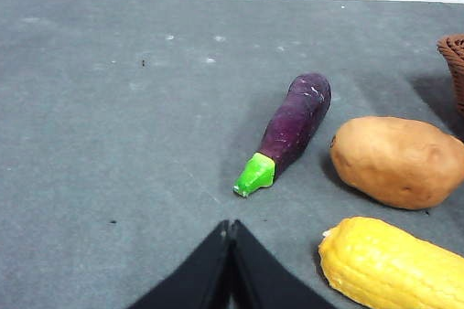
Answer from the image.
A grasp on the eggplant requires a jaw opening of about four centimetres.
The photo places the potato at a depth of twenty-seven centimetres.
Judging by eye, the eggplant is thirty-two centimetres from the camera.
